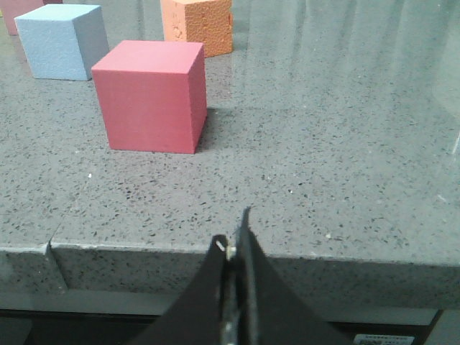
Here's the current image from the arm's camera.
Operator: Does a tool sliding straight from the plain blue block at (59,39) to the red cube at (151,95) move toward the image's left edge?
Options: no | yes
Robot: no
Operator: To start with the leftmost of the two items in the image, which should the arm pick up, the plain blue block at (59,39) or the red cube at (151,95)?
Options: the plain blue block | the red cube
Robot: the plain blue block
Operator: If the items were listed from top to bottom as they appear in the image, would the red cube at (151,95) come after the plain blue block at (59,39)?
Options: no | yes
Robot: yes
